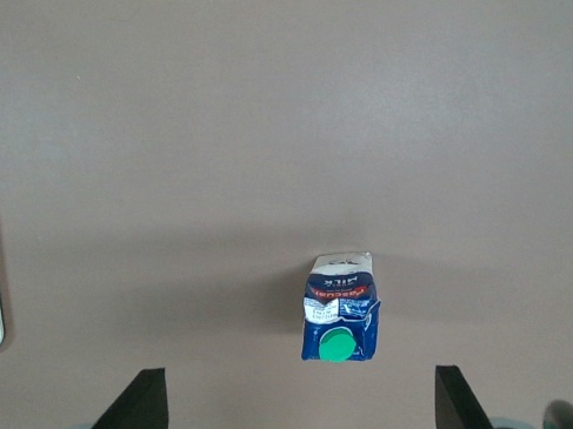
[INFO] estimated width of the green cap @ (337, 347): 0.033 m.
